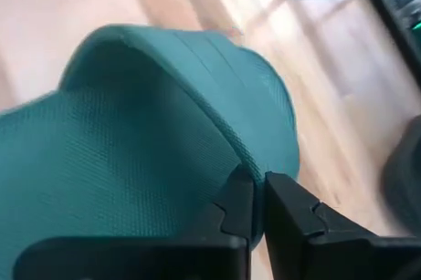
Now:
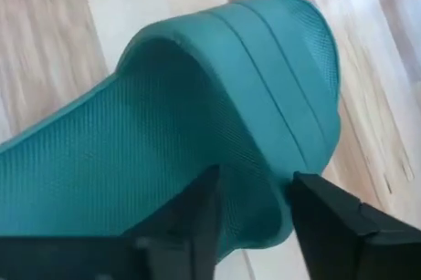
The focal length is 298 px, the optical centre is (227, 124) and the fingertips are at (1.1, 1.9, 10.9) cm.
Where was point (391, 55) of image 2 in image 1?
[319, 76]
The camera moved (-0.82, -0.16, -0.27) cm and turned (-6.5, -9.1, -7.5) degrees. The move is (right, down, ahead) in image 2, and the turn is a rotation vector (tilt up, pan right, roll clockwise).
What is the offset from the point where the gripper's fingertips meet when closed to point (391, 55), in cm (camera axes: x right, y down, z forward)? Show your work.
Same point in image 1: (319, 76)
Lens distortion: small
With the camera's turn undone = (319, 76) rotated by (6.5, 9.1, 7.5) degrees = (385, 53)
Disparity in x = 385 - 391 = -6 px, too small to triangulate
Depth by eye ~ 27.5 cm
Right of the camera ~ 15.3 cm
Down from the camera ~ -6.5 cm
From the fingertips = (right, down, depth) - fingertips = (15.3, -6.5, 27.5) - (1.1, 1.9, 10.9) = (14.2, -8.4, 16.6) cm
Between the fingers? no
